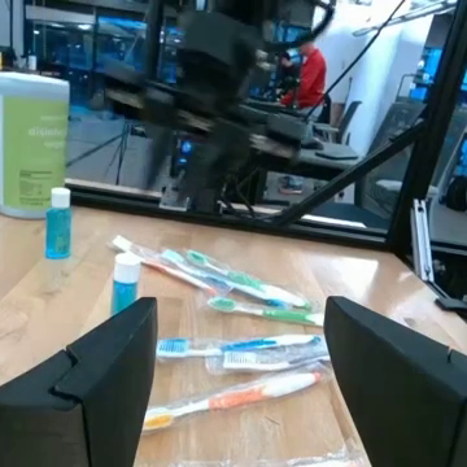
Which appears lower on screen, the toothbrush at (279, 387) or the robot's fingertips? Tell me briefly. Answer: The toothbrush at (279, 387) is lower in the frame.
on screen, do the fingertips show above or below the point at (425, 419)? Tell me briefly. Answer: In the camera image, the fingertips are above the point at (425, 419).
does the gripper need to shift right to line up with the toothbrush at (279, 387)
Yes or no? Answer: Yes.
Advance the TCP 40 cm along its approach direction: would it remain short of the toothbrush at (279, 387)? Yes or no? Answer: No.
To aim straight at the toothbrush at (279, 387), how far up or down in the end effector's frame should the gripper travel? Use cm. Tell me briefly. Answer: 19.2 cm down in the tool frame.
